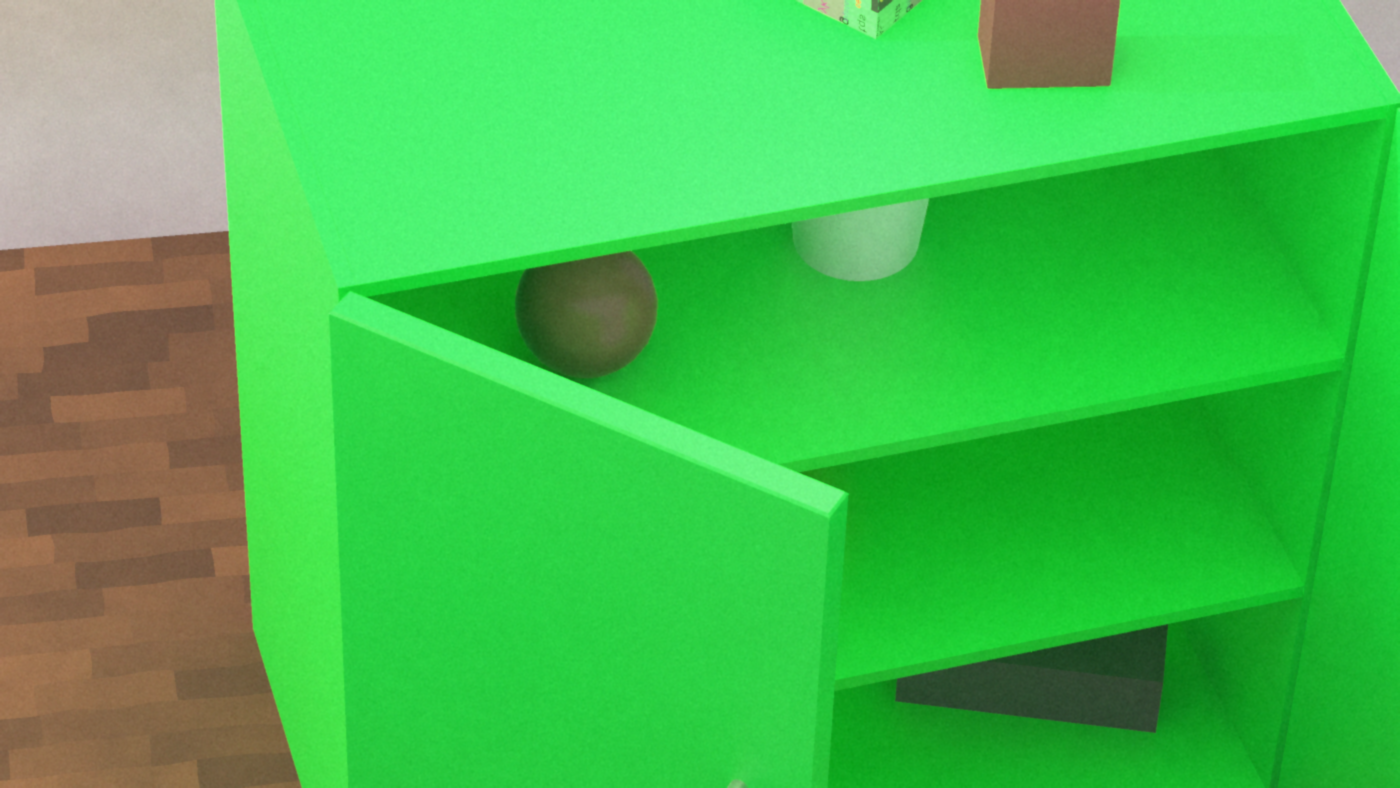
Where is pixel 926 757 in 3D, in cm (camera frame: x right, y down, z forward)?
(10.1, 16.3, 196.3)

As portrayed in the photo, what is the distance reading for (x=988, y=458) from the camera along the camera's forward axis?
1914mm

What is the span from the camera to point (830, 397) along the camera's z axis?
1.746 meters

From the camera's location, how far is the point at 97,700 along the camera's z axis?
6.505 ft

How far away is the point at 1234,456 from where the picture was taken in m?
1.917

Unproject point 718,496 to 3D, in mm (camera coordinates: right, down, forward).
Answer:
(6, 36, 1533)

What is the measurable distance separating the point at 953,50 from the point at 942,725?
15.65 inches

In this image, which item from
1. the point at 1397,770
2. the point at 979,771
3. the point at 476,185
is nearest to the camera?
the point at 476,185

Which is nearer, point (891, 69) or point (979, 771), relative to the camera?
point (891, 69)

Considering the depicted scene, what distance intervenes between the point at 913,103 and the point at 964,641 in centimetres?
26.9

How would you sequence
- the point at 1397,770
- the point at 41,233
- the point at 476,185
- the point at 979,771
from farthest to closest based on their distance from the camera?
the point at 41,233 → the point at 979,771 → the point at 1397,770 → the point at 476,185

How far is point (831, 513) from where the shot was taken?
1.511 metres

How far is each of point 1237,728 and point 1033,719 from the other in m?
0.092

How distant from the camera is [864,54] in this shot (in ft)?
5.559

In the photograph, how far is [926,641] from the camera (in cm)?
183.2

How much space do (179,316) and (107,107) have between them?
0.162 meters

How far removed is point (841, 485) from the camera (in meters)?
1.899

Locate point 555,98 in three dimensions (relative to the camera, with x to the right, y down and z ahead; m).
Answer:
(-0.055, -0.113, 1.670)

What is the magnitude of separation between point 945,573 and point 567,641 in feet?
0.925

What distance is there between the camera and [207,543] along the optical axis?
2.057 metres

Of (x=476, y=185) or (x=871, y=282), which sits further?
(x=871, y=282)

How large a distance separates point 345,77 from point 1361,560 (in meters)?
0.464
